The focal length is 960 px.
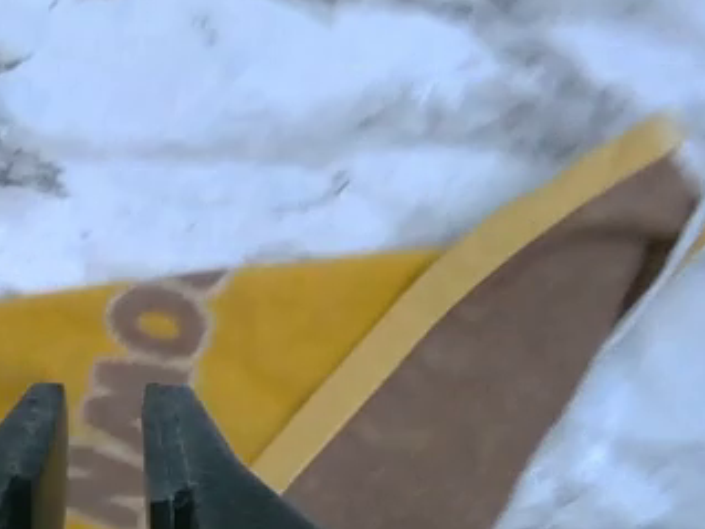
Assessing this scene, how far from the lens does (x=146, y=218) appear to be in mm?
357

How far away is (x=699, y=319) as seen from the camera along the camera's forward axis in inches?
14.45

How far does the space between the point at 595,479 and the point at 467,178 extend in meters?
0.115

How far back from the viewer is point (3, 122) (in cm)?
35.7

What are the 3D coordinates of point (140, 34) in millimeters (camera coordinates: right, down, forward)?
(-82, -89, 366)

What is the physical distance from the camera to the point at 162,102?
1.191 ft

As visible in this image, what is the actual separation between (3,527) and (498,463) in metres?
0.263

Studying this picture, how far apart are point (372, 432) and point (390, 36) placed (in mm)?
148

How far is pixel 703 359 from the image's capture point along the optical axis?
14.39 inches

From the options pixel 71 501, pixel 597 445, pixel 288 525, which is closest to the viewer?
pixel 288 525

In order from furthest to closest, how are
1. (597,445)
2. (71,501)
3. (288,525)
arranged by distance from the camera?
(597,445)
(71,501)
(288,525)

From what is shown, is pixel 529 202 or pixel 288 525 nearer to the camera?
pixel 288 525

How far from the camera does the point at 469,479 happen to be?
338 mm

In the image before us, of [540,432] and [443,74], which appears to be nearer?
[540,432]

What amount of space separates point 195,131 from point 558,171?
0.437 feet

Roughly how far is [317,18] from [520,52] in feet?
0.249

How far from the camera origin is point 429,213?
1.197 ft

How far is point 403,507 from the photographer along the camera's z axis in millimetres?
337

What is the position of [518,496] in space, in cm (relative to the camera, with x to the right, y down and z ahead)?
(5.6, 8.2, 35.4)

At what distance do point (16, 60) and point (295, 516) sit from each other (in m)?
0.314

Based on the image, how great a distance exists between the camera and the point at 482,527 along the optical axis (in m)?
0.337

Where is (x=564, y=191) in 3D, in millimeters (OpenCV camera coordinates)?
(69, -24, 344)

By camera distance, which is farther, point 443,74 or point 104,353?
point 443,74
